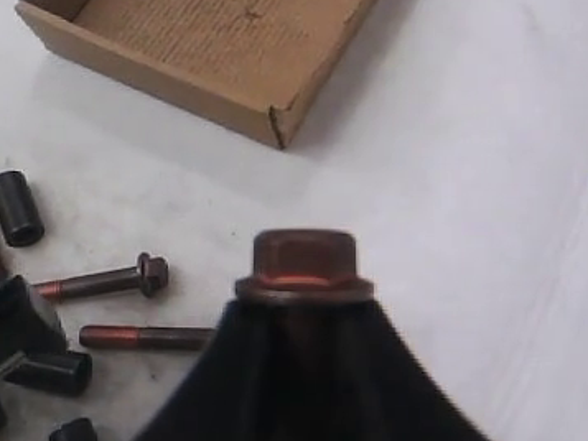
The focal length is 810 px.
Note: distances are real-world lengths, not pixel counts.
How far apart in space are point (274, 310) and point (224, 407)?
2.5 cm

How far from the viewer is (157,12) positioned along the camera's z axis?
44.0cm

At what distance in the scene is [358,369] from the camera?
9.7cm

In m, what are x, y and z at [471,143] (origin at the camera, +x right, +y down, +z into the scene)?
(0.087, -0.037, 0.392)

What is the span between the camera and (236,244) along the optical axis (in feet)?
1.25

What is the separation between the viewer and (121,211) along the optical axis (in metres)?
0.40

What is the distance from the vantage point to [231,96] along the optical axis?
373 mm

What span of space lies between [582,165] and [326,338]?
1.001ft

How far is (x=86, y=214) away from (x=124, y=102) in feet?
0.21

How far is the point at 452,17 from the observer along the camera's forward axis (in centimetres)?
42.3

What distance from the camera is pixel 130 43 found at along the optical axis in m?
0.43

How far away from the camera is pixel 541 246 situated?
1.209 ft

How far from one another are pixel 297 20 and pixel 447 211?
136mm

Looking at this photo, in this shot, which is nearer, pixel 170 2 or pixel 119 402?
pixel 119 402

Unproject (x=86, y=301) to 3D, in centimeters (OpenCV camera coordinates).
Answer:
(-9.5, 3.7, 37.8)

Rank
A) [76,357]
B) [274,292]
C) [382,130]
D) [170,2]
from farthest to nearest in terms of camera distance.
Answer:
[170,2]
[382,130]
[76,357]
[274,292]

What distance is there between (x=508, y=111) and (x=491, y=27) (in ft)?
0.17

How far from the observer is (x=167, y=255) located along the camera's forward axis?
0.38m

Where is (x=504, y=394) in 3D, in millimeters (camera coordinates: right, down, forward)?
(87, 71, 344)

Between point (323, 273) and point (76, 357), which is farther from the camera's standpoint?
point (76, 357)

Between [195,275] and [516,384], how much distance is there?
0.486ft

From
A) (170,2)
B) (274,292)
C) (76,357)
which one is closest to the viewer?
(274,292)

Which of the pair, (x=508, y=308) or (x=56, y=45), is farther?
(x=56, y=45)
